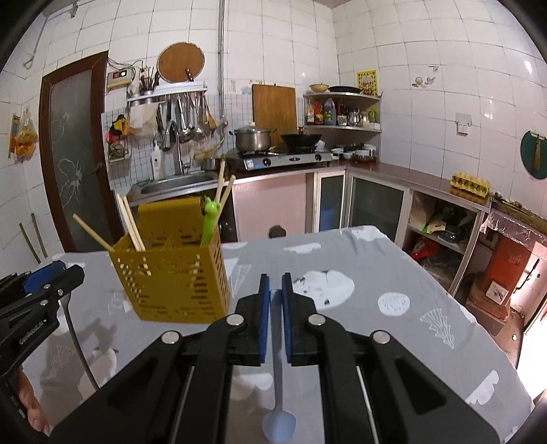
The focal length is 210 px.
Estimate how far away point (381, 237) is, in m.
0.475
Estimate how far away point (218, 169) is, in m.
1.473
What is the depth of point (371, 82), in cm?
157.2
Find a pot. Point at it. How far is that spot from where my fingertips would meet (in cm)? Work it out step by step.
Where the fingertips would meet: at (276, 282), depth ≈ 12.9 cm
Pot: at (251, 139), depth ≈ 128.1 cm
Ahead = object depth - fingertip depth = 128.1 - 12.9 = 115.2 cm
Right of the fingertips ≈ -14.7 cm
Down from the fingertips ≈ -58.4 cm
Distance = √(ahead² + right² + down²) = √(115.2² + (-14.7)² + (-58.4)²) = 130.0 cm
